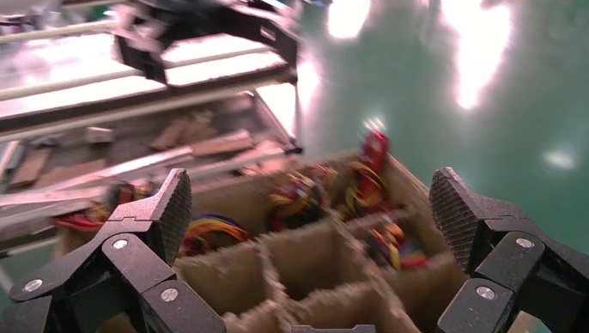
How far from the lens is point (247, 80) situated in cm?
114.8

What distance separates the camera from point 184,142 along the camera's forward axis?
5.104 ft

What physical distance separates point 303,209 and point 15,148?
157.1cm

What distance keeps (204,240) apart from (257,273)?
0.225 feet

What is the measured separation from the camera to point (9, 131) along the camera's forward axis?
38.04 inches

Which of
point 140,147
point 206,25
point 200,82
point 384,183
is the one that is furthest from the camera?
point 140,147

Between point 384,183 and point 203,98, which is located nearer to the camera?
point 384,183

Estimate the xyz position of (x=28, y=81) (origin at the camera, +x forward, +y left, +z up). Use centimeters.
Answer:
(118.8, 87.2, 27.7)

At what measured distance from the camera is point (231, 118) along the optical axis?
1.690m

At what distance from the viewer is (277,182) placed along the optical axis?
1.545 ft

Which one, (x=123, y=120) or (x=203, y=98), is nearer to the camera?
(x=203, y=98)

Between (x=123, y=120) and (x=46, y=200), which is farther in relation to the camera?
(x=123, y=120)

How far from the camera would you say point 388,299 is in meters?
0.343

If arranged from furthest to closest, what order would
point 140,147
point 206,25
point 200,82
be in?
point 140,147 > point 200,82 > point 206,25

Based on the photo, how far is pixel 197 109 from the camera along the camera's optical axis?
1.777 metres

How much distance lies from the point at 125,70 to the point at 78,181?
57.6cm

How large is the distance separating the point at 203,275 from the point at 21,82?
3.911 ft

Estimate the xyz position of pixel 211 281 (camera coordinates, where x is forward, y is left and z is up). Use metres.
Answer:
(0.400, 0.089, -0.123)

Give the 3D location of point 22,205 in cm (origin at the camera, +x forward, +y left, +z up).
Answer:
(124.6, 92.9, -13.4)

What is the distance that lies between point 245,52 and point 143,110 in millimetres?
347

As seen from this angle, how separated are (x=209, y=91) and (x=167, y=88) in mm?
118

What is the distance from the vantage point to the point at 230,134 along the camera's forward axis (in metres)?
1.589

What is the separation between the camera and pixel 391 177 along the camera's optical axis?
0.478 metres
